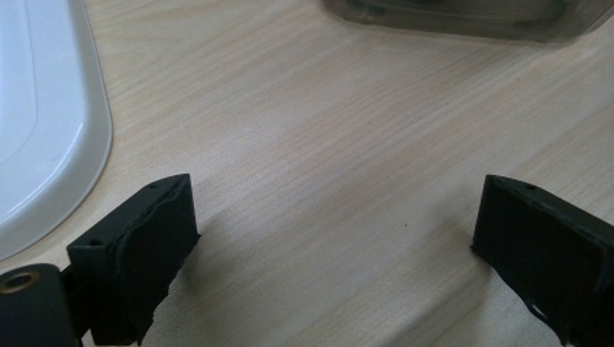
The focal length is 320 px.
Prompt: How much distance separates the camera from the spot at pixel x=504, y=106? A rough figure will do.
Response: 13 centimeters.

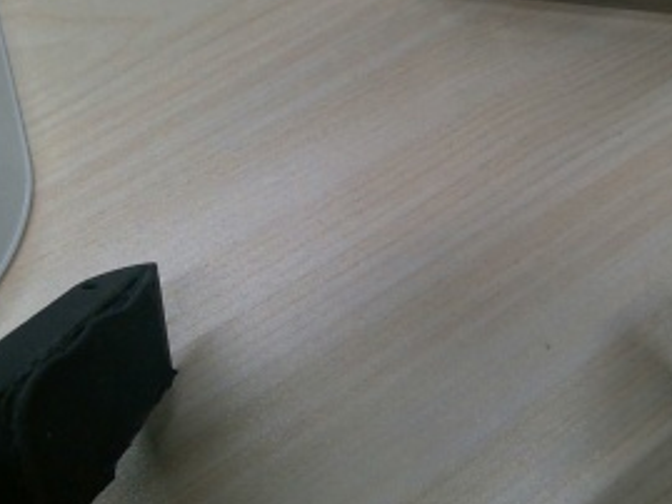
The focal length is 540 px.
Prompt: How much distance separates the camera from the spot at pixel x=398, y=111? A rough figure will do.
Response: 13 centimeters.

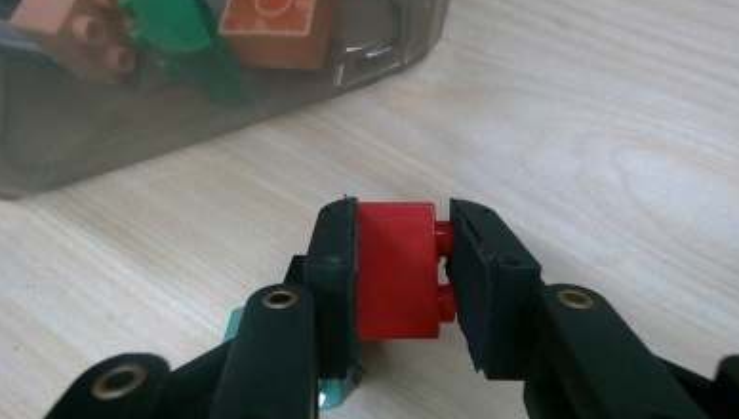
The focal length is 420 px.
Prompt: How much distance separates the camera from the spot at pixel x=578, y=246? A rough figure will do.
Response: 13 centimeters.

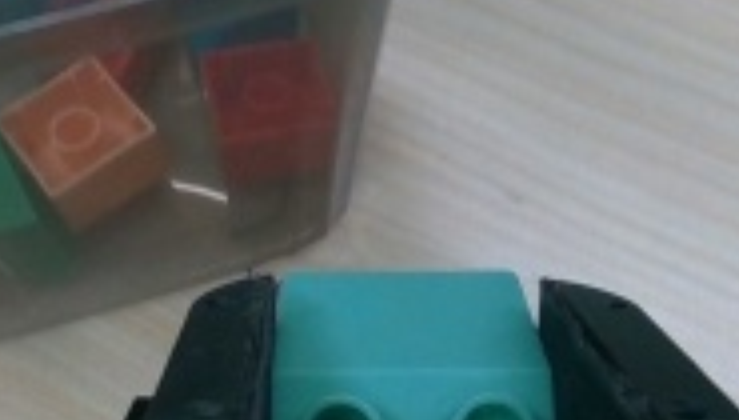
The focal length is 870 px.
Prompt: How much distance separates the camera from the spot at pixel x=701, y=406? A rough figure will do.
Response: 7 centimeters.

